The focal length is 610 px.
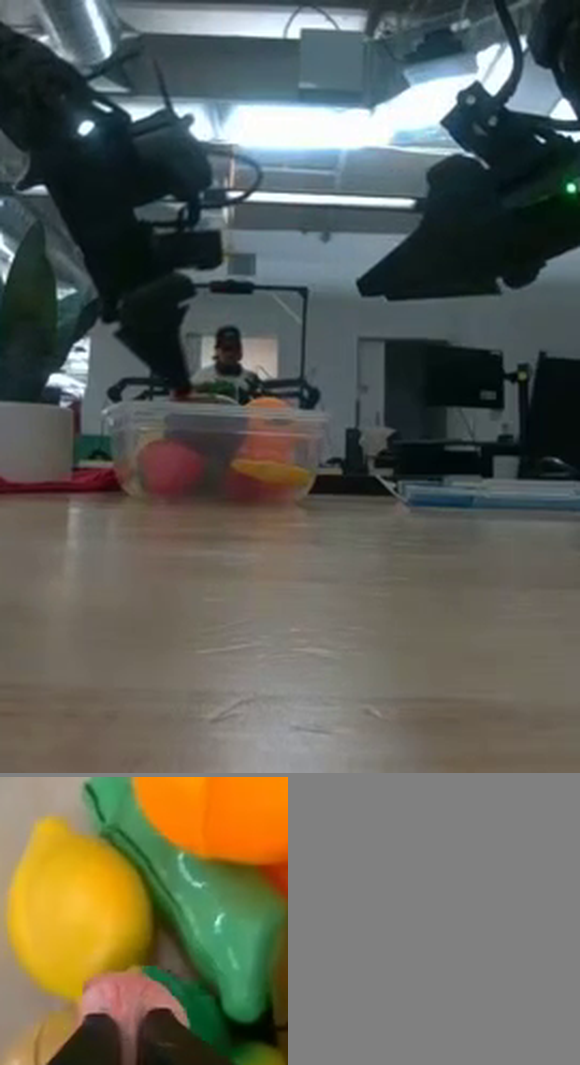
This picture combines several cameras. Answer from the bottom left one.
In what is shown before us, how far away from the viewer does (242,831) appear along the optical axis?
141 millimetres

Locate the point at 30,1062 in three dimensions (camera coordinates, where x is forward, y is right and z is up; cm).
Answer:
(15.4, -3.0, -3.7)

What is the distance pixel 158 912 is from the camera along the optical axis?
17.5 cm

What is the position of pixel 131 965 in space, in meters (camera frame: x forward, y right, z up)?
(0.166, -0.004, -0.012)

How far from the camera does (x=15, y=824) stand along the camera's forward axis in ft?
0.70

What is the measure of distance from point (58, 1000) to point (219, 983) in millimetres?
64

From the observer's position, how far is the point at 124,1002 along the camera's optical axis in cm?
10.7

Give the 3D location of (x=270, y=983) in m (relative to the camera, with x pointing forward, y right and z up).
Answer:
(0.141, 0.028, -0.014)

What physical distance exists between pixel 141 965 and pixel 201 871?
30 mm

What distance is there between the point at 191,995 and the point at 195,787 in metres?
0.05

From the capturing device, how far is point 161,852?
0.558 feet

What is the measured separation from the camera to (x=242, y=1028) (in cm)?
15.7

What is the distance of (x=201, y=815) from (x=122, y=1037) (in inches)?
2.39

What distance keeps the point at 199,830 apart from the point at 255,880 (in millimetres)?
29

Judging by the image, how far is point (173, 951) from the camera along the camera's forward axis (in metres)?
0.18

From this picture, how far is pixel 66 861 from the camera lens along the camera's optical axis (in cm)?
16.9

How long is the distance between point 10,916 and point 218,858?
5.9 centimetres

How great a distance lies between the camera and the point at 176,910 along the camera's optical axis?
0.17 m
